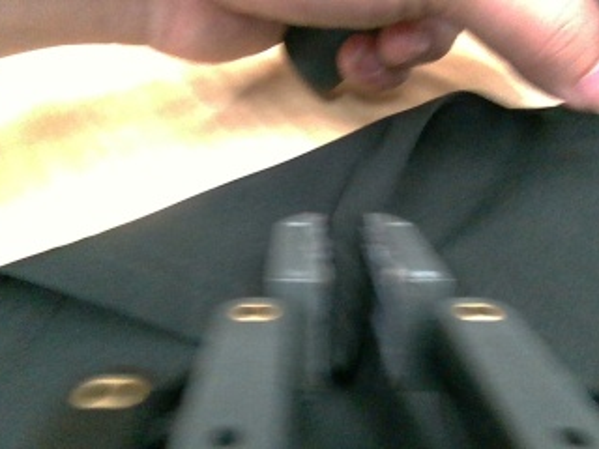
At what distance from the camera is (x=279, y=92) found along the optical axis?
161 millimetres

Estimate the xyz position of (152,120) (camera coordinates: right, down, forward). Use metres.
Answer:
(-0.056, -0.040, 0.156)

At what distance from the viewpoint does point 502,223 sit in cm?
13.0

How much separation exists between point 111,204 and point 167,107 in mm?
50

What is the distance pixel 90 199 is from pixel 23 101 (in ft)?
0.207

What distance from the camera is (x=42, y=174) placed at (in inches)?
5.73

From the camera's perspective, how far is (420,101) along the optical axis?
0.508 feet

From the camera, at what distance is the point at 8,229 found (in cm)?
13.5

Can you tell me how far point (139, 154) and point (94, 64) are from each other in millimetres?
59

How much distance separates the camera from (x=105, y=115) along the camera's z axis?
0.159 metres

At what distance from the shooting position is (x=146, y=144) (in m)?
0.150

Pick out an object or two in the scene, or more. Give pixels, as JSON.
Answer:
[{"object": "cloth", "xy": [568, 232]}]

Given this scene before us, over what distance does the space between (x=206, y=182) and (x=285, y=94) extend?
0.055m

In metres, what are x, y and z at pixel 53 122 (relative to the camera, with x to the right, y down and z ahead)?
(-0.095, -0.039, 0.158)

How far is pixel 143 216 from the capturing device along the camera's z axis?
120 mm
